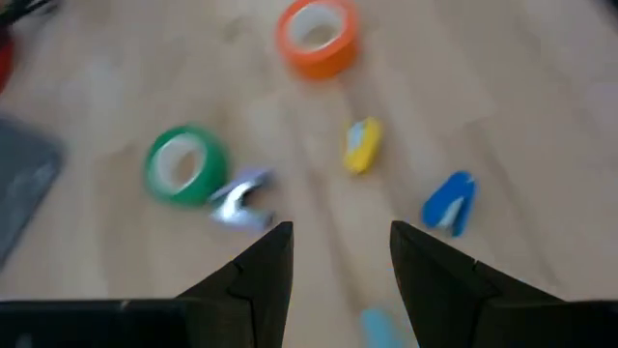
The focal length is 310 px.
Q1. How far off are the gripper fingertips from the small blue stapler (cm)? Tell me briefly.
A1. Around 10.6 cm to the small blue stapler.

